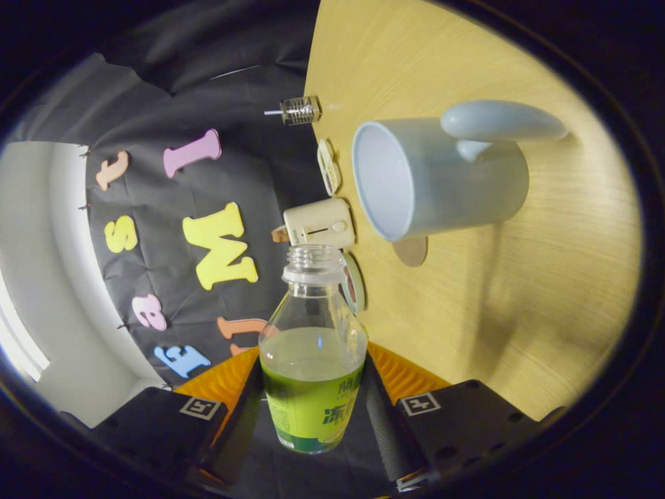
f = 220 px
- distance from camera to the spot at pixel column 187, row 235?
- 0.766 meters
- I'd like the distance from the camera to the spot at pixel column 147, row 330.
- 0.841 meters
- Which has the larger depth value, the spot at pixel column 420, row 374 or the spot at pixel column 430, row 276?
- The spot at pixel column 430, row 276
- Roughly how far is the spot at pixel column 308, row 399 from the spot at pixel column 433, row 289 in the actual scene?
- 0.199 meters
- how far away is the spot at pixel column 205, row 128 from the camera in this shot
- 0.661 meters
- which is nearer, the spot at pixel column 433, row 289 or the spot at pixel column 308, row 399
- The spot at pixel column 308, row 399
